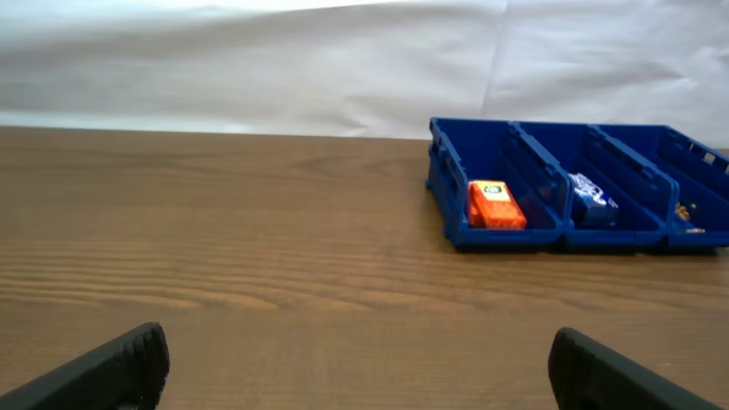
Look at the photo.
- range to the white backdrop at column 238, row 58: 53.7 cm
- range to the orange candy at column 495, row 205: 38.4 cm
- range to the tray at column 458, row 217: 36.9 cm
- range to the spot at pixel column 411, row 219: 43.6 cm
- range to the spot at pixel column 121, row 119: 57.7 cm
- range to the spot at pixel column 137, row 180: 46.9 cm
